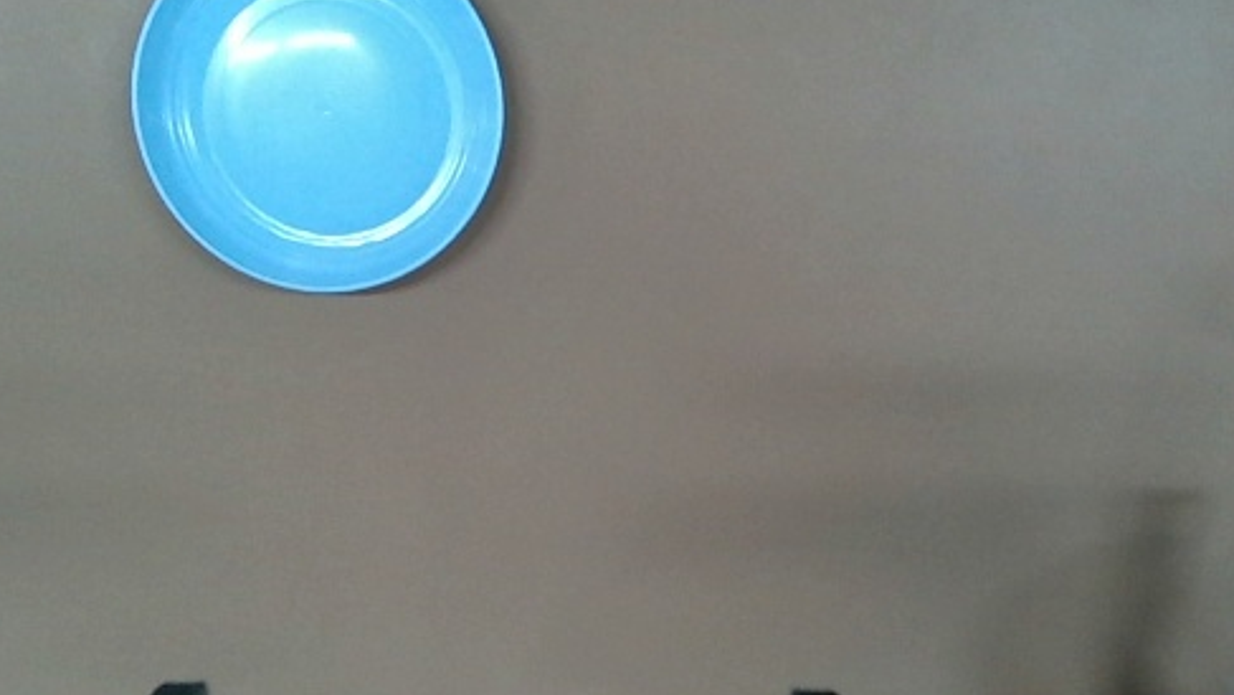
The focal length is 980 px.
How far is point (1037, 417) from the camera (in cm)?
59.9
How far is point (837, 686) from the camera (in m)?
0.634
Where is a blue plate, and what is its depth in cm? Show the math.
Pixel: (318, 74)
Opposite edges: (133, 102), (502, 102)
Apparent size = 502 − 133 = 369 px
Real size ≈ 19.9 cm
Distance from the camera = focal length × real size / apparent size = 980 × 19.9 / 369 = 52.9 cm
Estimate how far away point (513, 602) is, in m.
0.615
